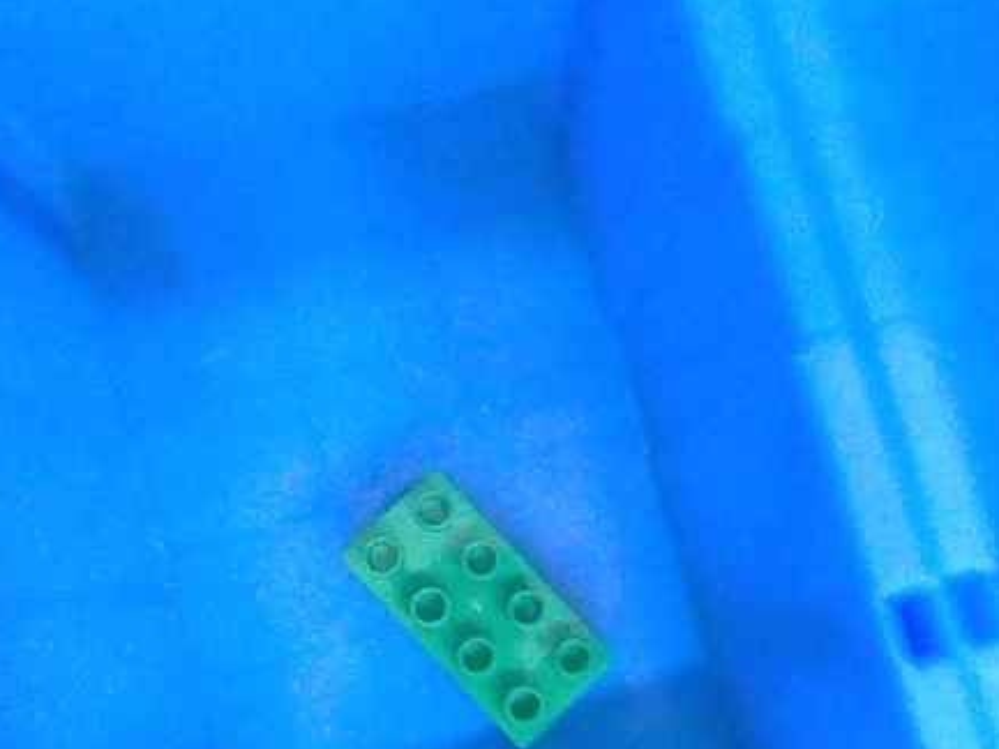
With x increasing rightward, is the step dx from the image centre to the blue tray located at (861, 314) positive?
=> yes
If you cut the picture in two and binned the half without the part of the blue tray located at (861, 314), which half, right or left, did you bin?
=> left
